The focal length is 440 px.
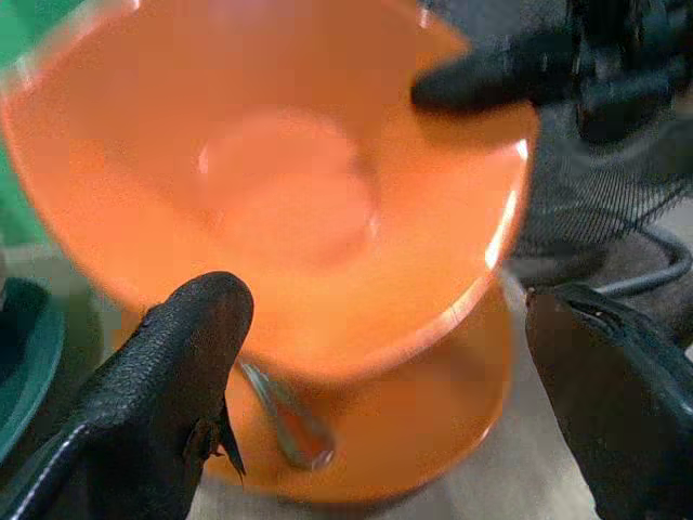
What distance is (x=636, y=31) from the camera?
16.3 centimetres

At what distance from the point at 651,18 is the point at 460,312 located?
0.425 ft

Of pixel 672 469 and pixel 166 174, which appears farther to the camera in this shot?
pixel 166 174

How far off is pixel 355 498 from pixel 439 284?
97 mm

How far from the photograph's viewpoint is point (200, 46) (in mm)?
217

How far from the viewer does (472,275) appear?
0.171m

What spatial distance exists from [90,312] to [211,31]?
7.78 inches

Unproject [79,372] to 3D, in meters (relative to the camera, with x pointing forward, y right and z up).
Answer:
(0.255, -0.158, -0.065)

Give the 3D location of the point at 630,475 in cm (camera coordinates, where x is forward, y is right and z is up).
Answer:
(6.5, 4.2, -3.2)

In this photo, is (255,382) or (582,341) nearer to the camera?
(582,341)

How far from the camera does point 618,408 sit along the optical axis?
0.223 feet

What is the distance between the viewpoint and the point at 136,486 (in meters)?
0.058

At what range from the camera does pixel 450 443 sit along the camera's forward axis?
190mm

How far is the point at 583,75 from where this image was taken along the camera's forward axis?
17.7 cm

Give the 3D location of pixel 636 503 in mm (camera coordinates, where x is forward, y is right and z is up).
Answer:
(65, 43, -36)

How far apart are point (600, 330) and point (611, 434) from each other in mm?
17

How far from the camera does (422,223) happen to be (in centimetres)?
21.0

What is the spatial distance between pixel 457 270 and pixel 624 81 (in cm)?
9.5

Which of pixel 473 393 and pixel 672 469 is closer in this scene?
pixel 672 469

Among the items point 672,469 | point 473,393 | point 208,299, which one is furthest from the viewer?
point 473,393

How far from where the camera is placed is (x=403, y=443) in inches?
7.74

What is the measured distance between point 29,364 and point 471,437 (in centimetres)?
24.5

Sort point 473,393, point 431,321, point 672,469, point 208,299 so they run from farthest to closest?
1. point 473,393
2. point 431,321
3. point 208,299
4. point 672,469
